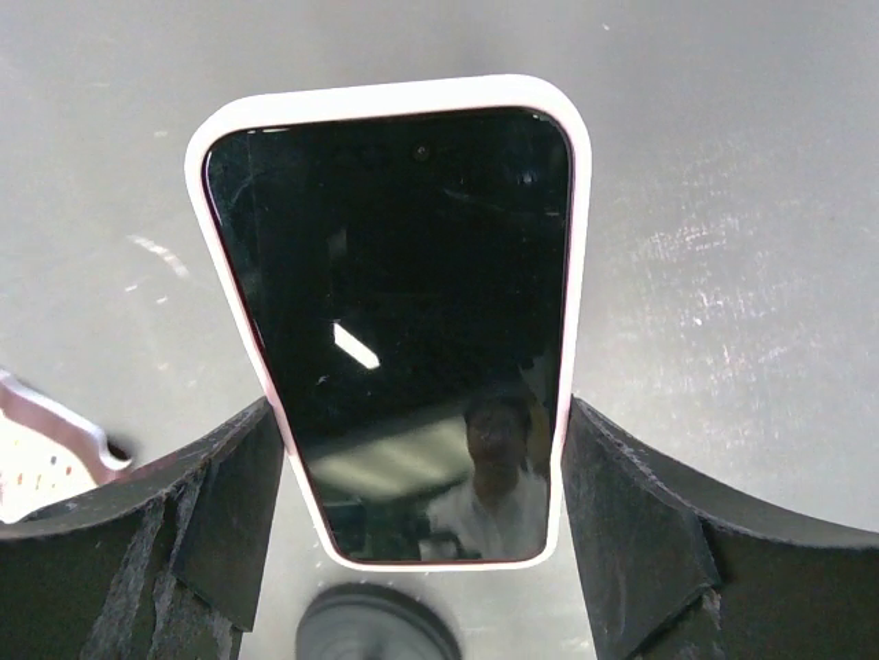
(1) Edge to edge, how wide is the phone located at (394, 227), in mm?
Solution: 75 millimeters
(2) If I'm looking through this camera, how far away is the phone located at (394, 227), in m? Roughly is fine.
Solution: Its depth is about 0.11 meters.
